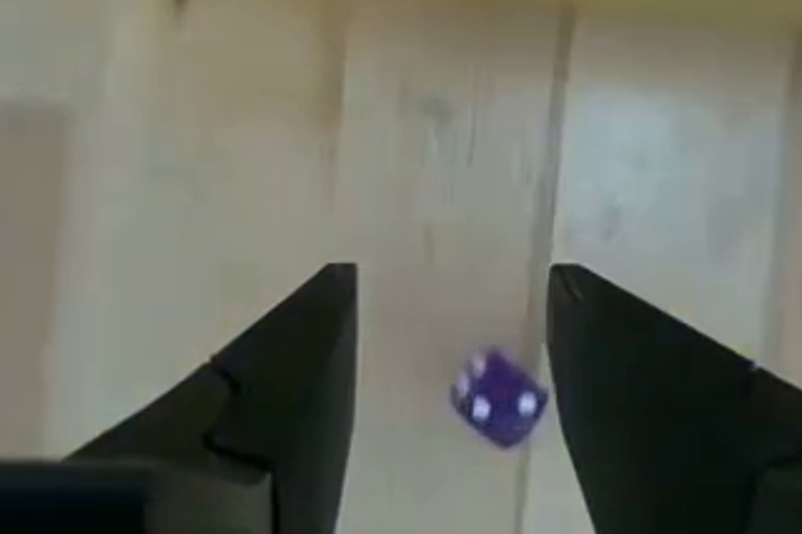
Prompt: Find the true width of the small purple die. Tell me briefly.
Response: 15 millimetres or so.

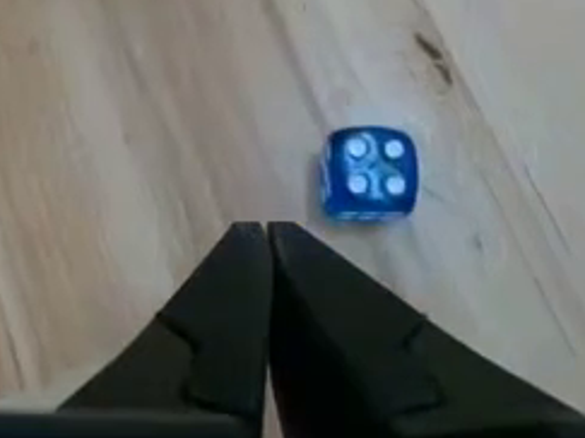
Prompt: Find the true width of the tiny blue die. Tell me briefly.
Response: 15 millimetres or so.

